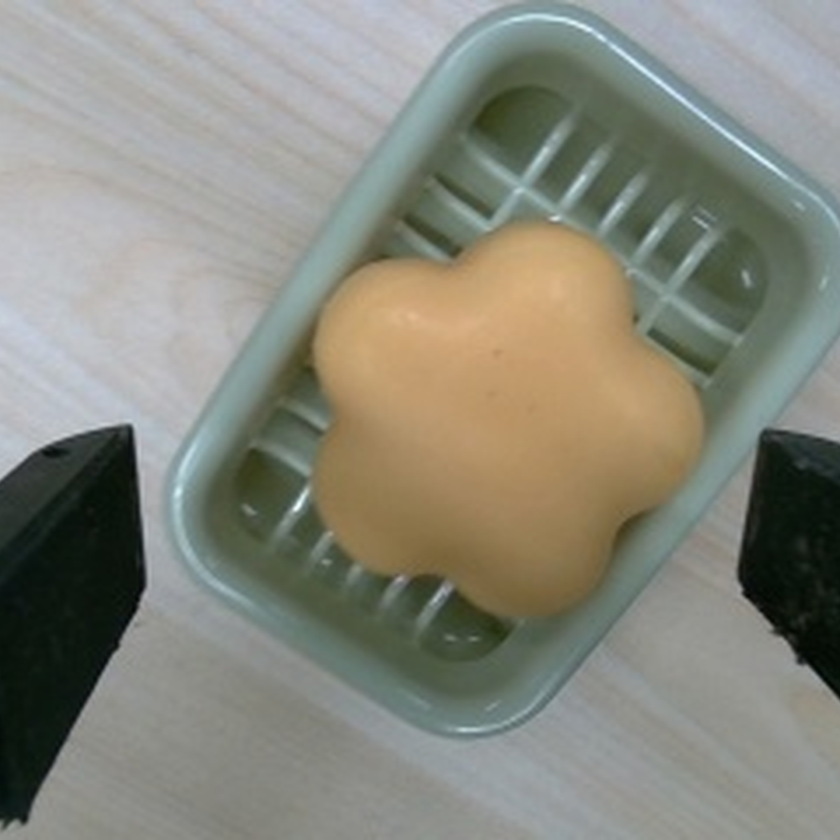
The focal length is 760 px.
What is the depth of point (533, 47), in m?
0.131
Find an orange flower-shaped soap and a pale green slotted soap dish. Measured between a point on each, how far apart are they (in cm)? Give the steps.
Orange flower-shaped soap: at (509, 411), depth ~ 11.5 cm
Pale green slotted soap dish: at (775, 197), depth ~ 13.4 cm
Offset across the image ~ 6.4 cm
Depth offset = 13.4 - 11.5 = 1.9 cm
Straight-line distance = sqrt(offset across the image**2 + depth offset**2) = sqrt(6.4**2 + 1.9**2) = 6.7 cm
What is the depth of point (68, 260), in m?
0.166
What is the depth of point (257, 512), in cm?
15.5
